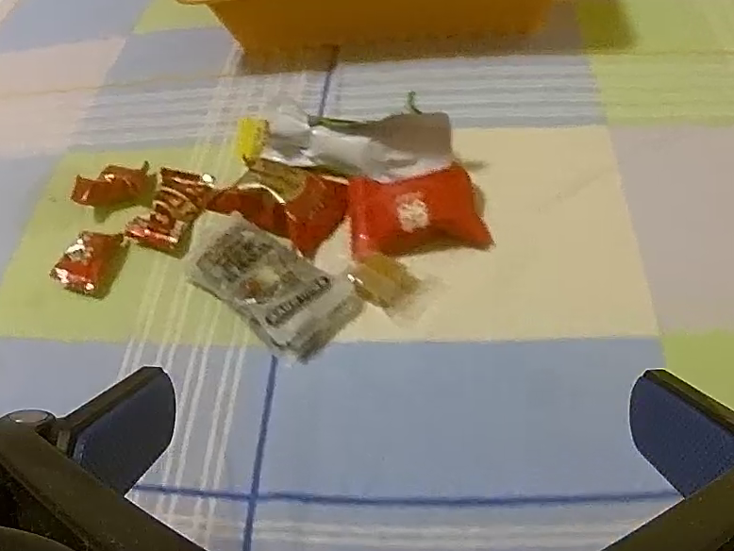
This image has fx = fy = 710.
### If the camera image is displayed rotated a half-turn, which side, left or right, would the silver bar packet located at (271, 284) be on relative to the larger red packet located at (414, 211)?
right

### Counting sideways only, which of the larger red packet located at (414, 211) or the silver bar packet located at (271, 284) sits farther from the right side of the frame?
the silver bar packet

